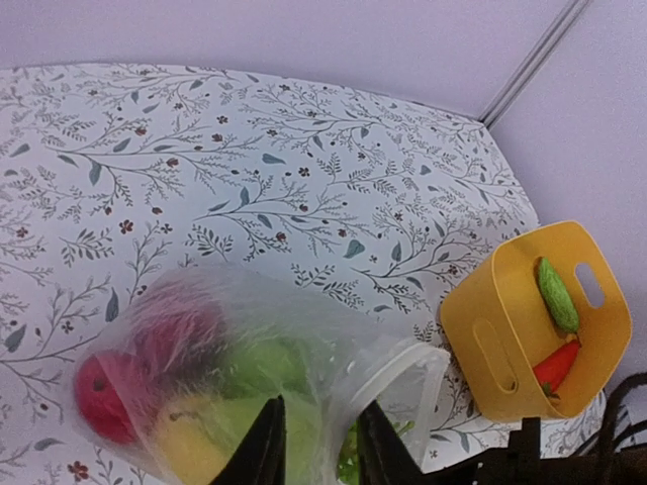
Please determine whether the surface at column 25, row 325 is closer to the camera than the surface at column 171, row 49.
=> Yes
Which is nearer to us in this shot, the surface at column 191, row 186 or the surface at column 385, row 129?
=> surface at column 191, row 186
distance from camera to the surface at column 377, row 17, in inches? Just the number.
=> 20.0
Estimate depth: the surface at column 76, row 61. Answer in inches. Just the number.
=> 16.9
how far away is the surface at column 385, row 129 from the surface at column 171, row 49
Answer in inches. Just the number.
=> 15.5
How far from the surface at column 25, row 325 is the surface at column 191, row 186, in inches? Just the number.
=> 9.6
